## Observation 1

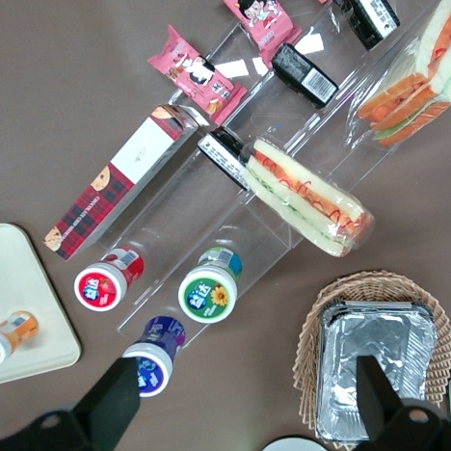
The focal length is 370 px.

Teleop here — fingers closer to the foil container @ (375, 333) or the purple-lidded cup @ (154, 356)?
the purple-lidded cup
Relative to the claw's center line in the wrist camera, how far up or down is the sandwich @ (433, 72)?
up: 157mm
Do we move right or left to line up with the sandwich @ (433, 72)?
right
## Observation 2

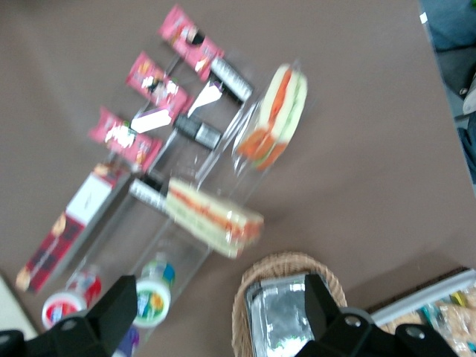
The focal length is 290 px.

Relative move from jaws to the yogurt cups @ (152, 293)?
left: 105mm, down: 120mm, forward: 197mm
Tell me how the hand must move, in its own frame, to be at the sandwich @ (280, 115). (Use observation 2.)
right: 55mm, up: 104mm, forward: 205mm
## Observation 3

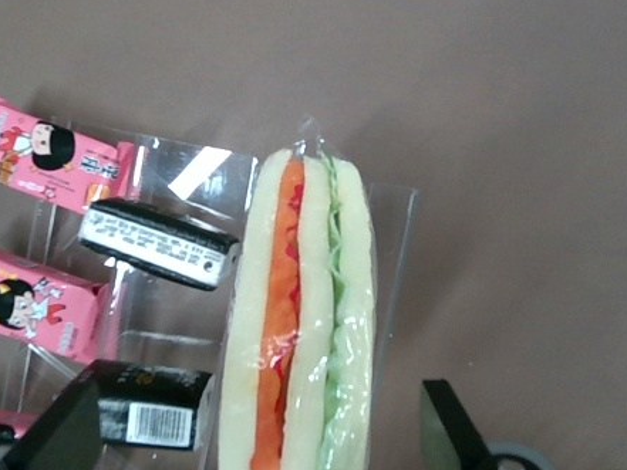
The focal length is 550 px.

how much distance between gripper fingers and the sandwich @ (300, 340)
42mm
